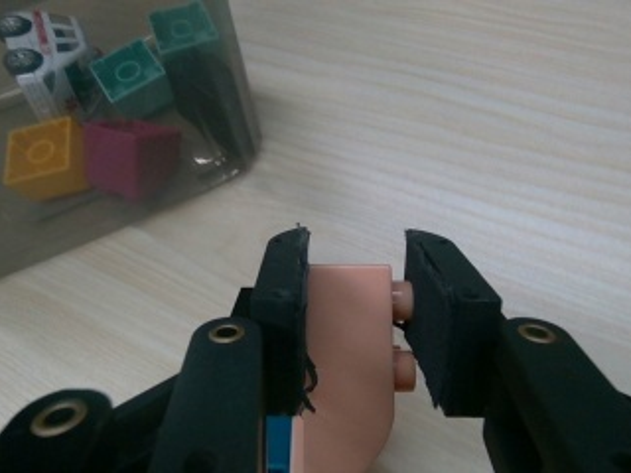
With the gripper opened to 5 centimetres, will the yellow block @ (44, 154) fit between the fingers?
Yes
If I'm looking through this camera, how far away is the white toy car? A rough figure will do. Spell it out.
Twenty-one centimetres
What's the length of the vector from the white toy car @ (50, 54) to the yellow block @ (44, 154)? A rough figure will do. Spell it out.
Five centimetres
